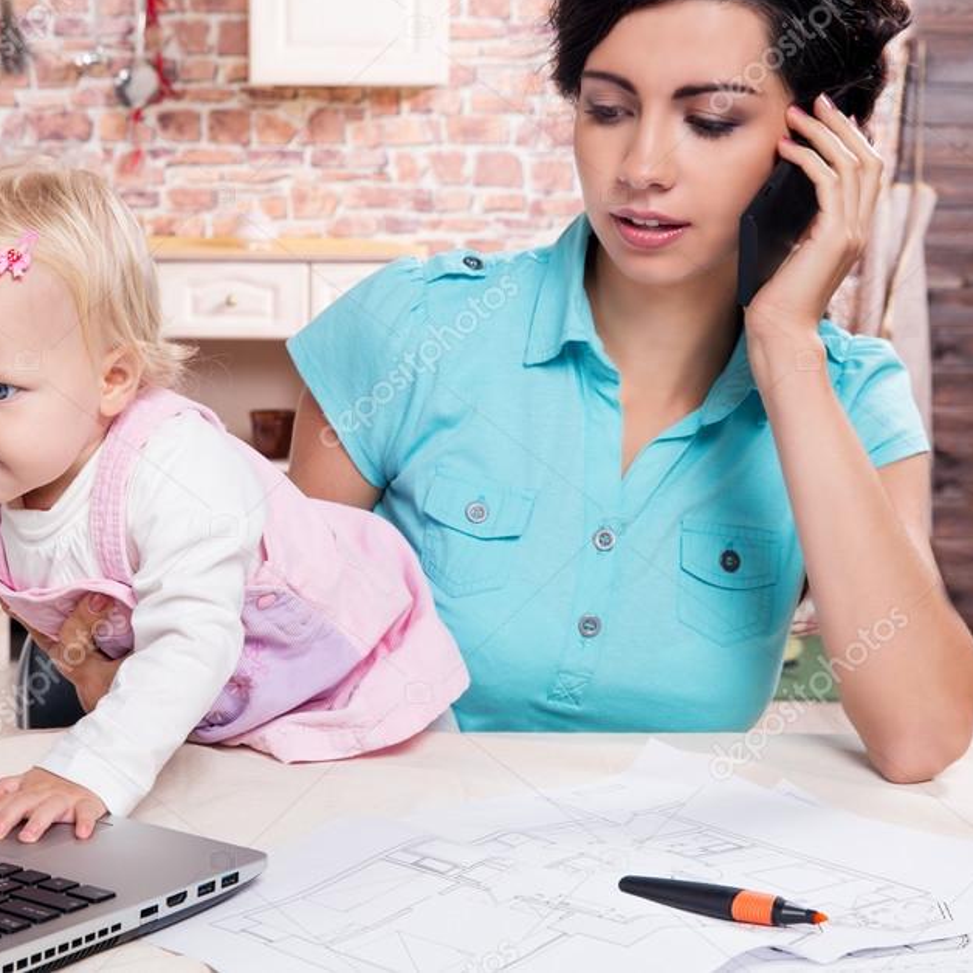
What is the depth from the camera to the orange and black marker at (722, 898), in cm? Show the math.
Edge pixels: (617, 886), (828, 919)
Physical size across the view ≈ 12.2 cm
Size in pixels = √((828 - 617)² + (919 - 886)²) = 214 px
Focal length ≈ 1550 px
Distance from the camera = focal length · physical size / size in pixels = 1550 · 12.2 / 214 = 88.4 cm
